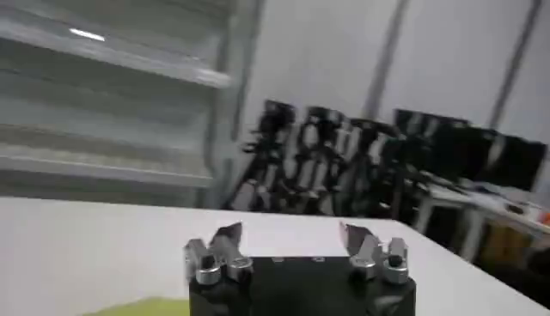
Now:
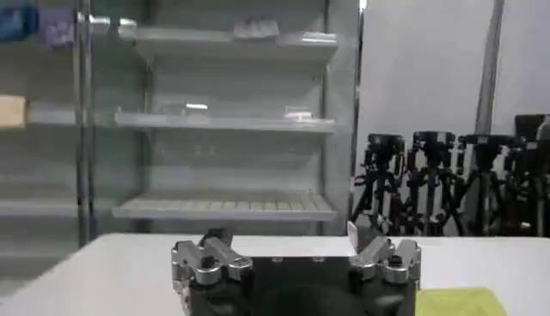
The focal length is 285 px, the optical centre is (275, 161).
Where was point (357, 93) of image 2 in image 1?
[254, 47]
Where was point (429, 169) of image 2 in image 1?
[317, 146]
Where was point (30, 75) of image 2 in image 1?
out of view
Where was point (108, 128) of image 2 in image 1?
out of view
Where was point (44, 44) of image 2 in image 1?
out of view
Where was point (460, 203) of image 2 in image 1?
[337, 181]
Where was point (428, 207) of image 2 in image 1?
[309, 182]
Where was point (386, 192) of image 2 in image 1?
[271, 163]
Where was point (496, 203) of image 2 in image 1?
[368, 185]
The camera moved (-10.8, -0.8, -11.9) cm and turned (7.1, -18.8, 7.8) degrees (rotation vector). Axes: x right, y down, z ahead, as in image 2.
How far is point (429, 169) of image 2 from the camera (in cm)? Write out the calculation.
In image 1: (317, 146)
Lens distortion: small
With the camera's turn undone = (317, 146) rotated by (-7.1, 18.8, -7.8) degrees = (421, 169)
Disparity in x = 421 - 429 = -8 px, too small to triangulate
Depth ≈ 136.6 cm
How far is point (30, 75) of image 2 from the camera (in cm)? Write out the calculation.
In image 1: out of view, so can't triangulate
Depth ≈ 138.5 cm
